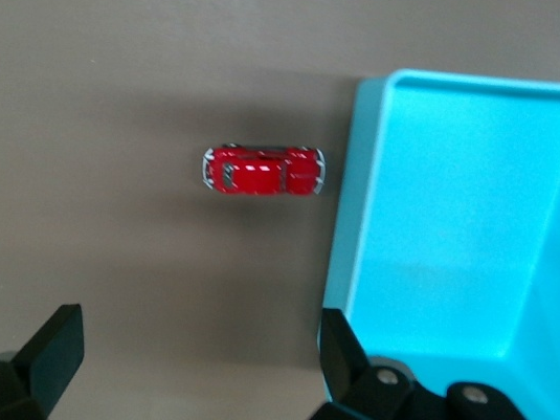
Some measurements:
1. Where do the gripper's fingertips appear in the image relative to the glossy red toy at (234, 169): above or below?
Below.
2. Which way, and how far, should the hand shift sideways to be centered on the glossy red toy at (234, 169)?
Right by 0.016 metres.
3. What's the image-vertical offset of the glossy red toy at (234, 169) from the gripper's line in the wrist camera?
Up by 0.036 metres.
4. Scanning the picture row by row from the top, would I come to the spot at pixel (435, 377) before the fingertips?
No.
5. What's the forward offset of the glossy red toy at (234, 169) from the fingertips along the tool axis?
0.212 metres.
